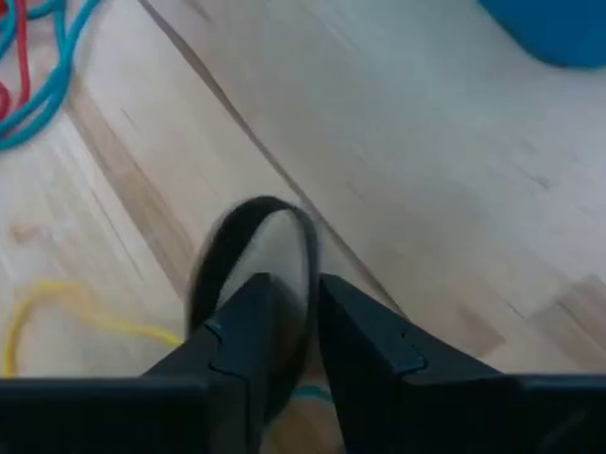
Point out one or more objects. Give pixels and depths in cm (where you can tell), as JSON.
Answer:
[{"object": "bin", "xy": [586, 32], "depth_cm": 10.4}, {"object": "black rubber band", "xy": [261, 270]}]

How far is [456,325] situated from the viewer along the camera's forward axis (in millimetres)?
105

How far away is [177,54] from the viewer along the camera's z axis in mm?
132

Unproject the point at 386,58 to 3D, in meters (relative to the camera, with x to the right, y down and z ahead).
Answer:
(0.024, -0.050, 0.124)

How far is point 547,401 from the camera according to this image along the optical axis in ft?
0.122

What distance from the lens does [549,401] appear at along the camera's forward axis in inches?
1.47

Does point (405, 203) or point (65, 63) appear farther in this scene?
point (65, 63)

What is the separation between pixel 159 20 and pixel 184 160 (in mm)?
54

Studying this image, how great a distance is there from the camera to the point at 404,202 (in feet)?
0.371

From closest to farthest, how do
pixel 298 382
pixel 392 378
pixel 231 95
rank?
pixel 392 378 < pixel 298 382 < pixel 231 95

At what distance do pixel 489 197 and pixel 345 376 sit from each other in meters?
0.061

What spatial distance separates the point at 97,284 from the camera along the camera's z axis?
117 mm

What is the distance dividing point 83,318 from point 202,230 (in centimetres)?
4.4

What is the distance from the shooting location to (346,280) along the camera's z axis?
0.361 ft

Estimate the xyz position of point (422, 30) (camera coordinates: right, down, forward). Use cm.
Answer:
(3.5, -5.8, 12.4)

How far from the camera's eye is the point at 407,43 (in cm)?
12.4

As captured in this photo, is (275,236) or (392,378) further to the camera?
(275,236)

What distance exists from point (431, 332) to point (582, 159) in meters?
0.059
